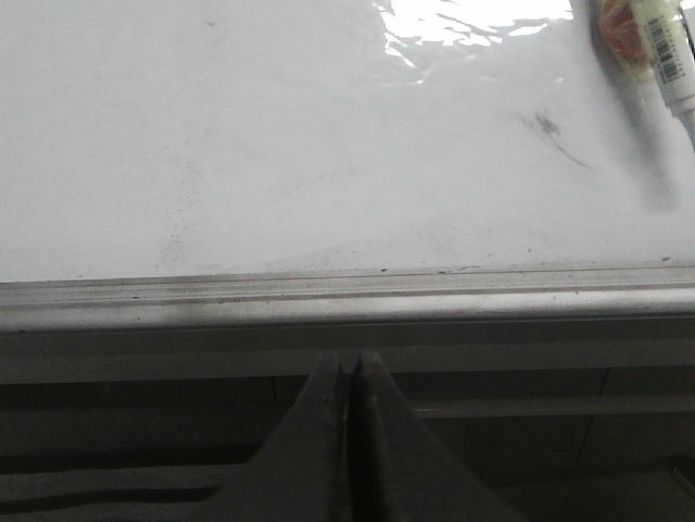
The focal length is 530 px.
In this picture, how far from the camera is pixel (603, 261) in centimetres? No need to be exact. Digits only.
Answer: 21
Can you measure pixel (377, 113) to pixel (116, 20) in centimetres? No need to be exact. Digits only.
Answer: 12
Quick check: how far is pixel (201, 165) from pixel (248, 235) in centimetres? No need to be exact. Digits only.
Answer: 3
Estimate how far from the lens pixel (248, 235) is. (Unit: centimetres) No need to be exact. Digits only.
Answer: 22
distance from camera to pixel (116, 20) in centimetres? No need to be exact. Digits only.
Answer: 23
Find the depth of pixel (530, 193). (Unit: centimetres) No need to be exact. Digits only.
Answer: 21
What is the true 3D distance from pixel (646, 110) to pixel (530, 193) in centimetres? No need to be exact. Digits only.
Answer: 6
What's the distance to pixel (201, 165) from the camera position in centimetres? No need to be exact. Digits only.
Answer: 22
